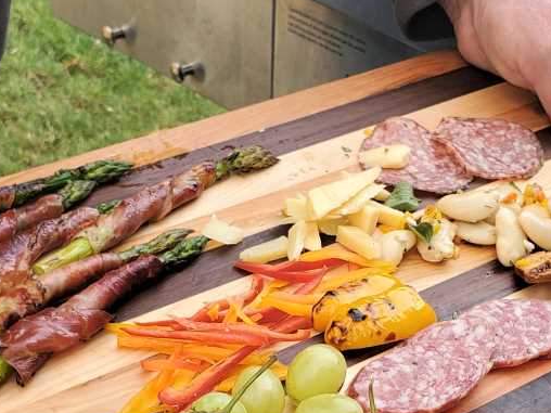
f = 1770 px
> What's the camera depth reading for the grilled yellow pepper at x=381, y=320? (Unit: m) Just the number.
0.695
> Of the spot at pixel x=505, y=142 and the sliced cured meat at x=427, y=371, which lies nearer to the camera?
sliced cured meat at x=427, y=371
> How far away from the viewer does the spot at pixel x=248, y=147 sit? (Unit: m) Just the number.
0.802
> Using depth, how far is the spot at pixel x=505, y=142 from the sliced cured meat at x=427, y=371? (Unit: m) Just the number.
0.174
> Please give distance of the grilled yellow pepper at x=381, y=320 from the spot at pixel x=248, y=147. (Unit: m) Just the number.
0.145
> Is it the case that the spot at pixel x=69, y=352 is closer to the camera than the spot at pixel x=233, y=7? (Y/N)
Y
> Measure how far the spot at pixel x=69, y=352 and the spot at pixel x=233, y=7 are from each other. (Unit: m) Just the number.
0.316
